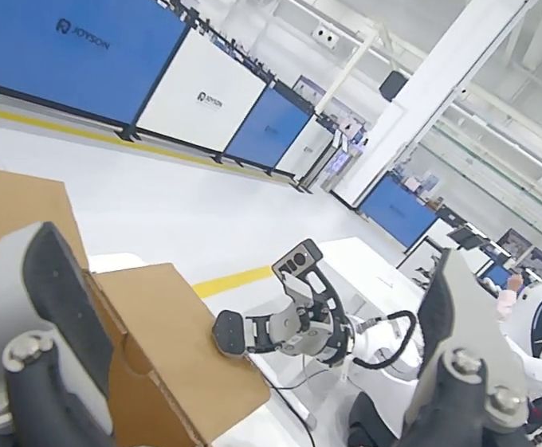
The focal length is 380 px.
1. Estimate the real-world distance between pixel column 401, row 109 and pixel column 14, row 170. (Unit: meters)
approx. 6.58 meters
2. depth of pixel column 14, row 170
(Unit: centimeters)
approx. 190 centimeters
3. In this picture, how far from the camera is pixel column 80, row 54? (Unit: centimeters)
approx. 248 centimeters
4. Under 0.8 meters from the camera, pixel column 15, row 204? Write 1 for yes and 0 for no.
1
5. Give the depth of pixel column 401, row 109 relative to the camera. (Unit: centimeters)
approx. 704 centimeters
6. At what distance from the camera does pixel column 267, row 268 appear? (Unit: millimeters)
approx. 3024 millimeters
